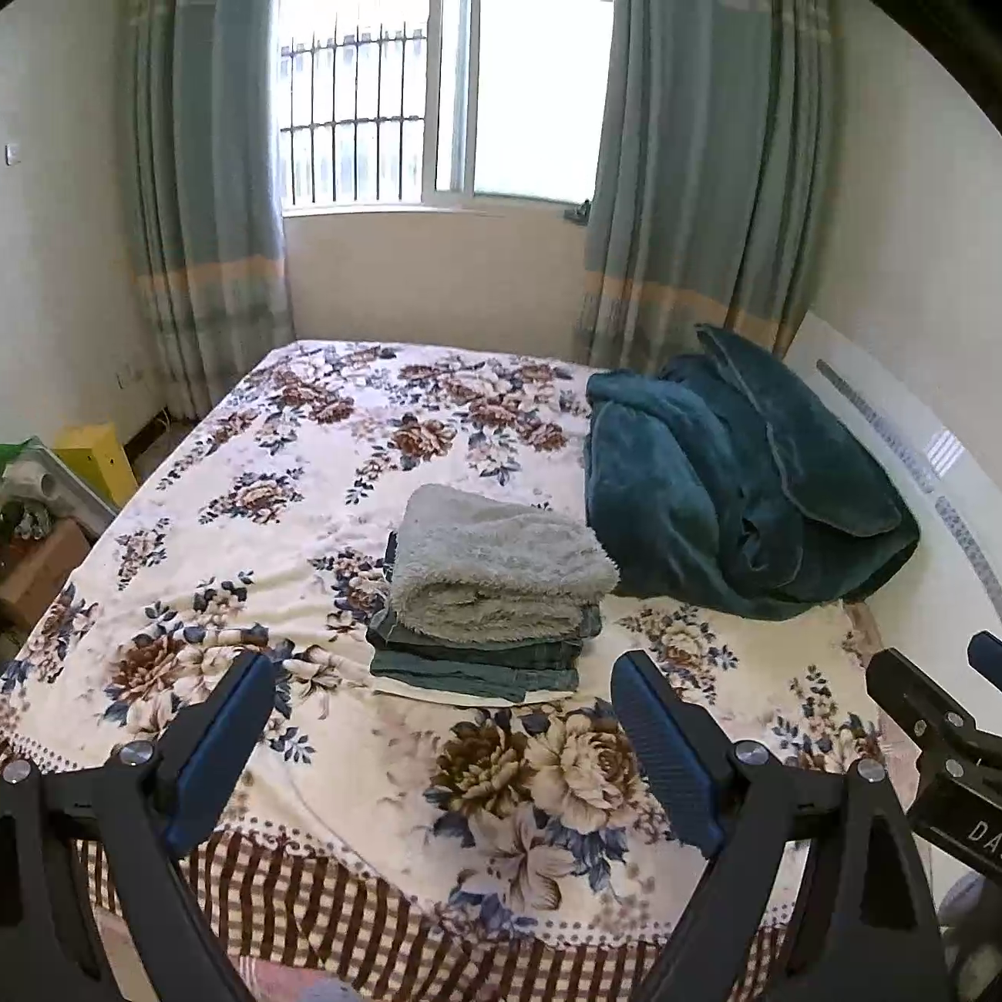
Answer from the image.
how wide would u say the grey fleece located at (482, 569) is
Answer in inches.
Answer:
11.1in
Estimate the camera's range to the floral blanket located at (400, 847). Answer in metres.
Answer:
0.508m
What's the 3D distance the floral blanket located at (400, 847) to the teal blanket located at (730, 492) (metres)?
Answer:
0.853m
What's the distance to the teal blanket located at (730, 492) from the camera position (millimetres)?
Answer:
811mm
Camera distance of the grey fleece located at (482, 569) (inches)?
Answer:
22.4in
